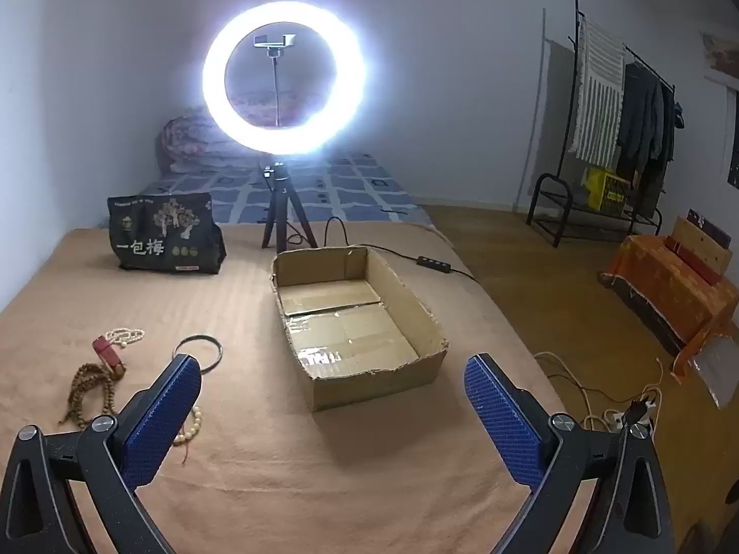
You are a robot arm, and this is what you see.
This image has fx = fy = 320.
Estimate the width of the cardboard box at (363, 339): is it below 10 centimetres?
Options: Yes | No
No
The camera is staying still. Which way should the black printed bag at (159, 233) move so it's centred from side to side in the photo?
Options: right | left
right
Does the black printed bag at (159, 233) need to move down or up in the image so that it reaches the cardboard box at (363, 339)?
Options: down | up
down
Seen from the wrist camera, is moving the black printed bag at (159, 233) toward the cardboard box at (363, 339) a move to the right or to the left?
Options: right | left
right
